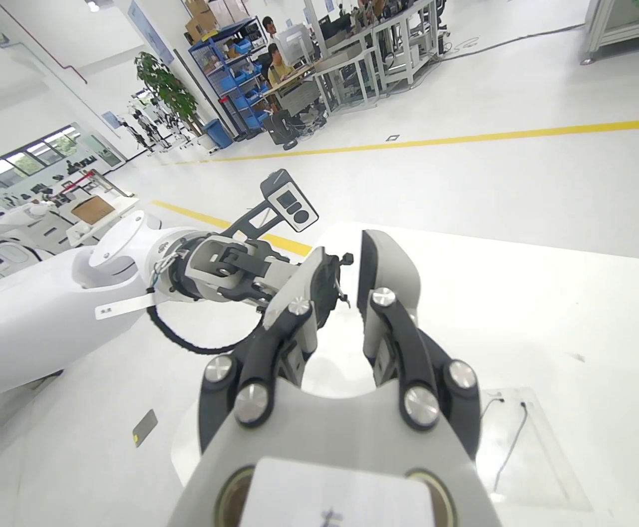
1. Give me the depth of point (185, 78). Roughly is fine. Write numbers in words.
fourteen feet
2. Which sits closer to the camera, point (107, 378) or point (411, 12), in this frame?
point (107, 378)
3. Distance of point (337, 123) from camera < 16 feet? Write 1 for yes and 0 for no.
1
